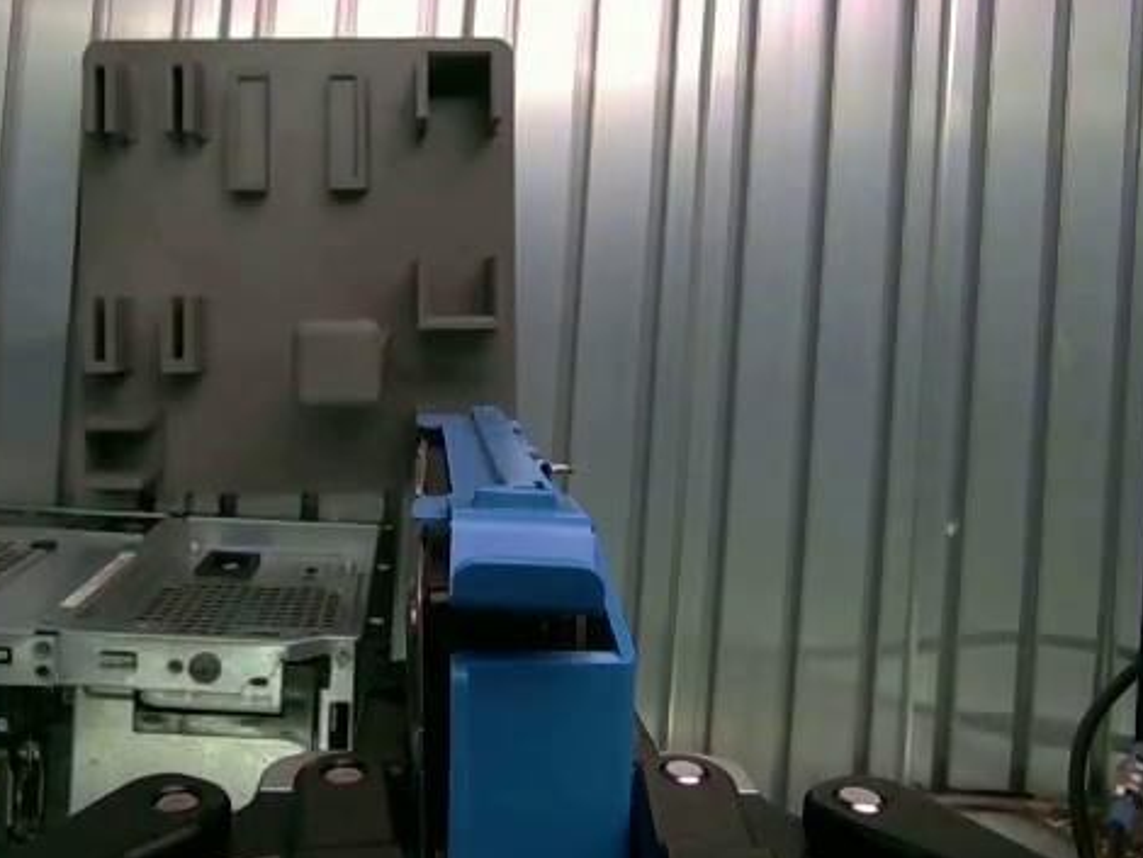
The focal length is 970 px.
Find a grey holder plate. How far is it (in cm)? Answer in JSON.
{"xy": [295, 273], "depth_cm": 45.9}
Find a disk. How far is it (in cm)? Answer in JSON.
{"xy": [507, 650], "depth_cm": 10.6}
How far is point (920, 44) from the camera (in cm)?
47.6
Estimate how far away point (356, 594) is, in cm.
37.6
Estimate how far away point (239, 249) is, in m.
0.459
